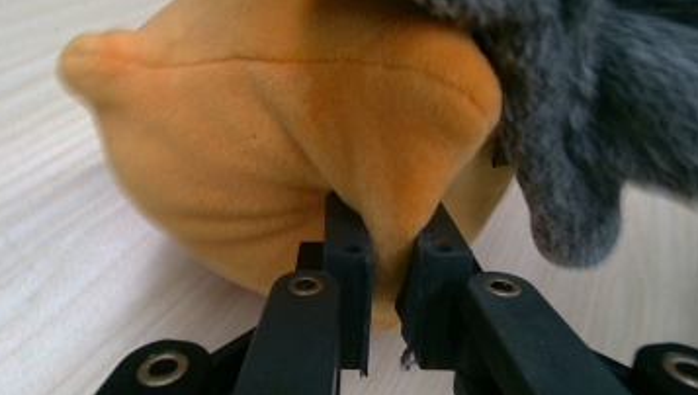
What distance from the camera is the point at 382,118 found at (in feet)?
0.26

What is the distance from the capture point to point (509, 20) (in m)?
0.08

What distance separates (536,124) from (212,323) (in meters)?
0.13

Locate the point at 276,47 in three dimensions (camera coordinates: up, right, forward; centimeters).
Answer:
(2.9, -1.4, 8.2)

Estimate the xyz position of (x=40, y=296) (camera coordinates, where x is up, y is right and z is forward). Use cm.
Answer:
(-3.4, -10.7, 14.4)

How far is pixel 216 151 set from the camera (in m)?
0.09

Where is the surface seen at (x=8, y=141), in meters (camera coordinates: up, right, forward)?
(0.024, -0.144, 0.176)

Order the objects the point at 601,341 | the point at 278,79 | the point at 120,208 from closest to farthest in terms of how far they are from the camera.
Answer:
1. the point at 278,79
2. the point at 120,208
3. the point at 601,341

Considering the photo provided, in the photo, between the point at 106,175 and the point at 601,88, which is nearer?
the point at 601,88

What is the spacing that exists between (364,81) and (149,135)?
51 mm

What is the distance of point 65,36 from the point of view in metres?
0.22

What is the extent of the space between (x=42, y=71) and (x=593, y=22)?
0.23m

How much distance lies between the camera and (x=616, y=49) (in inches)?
3.22

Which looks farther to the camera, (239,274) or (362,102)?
(239,274)

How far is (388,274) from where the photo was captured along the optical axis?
0.09 m

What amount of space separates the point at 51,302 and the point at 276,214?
102mm

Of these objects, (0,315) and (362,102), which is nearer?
(362,102)

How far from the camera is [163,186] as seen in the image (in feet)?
0.32

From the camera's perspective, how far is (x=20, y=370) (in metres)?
0.13

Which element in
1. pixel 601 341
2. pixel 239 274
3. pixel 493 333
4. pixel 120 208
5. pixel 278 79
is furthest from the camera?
pixel 601 341

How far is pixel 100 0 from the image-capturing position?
0.25 meters

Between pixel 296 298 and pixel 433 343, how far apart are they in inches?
1.19
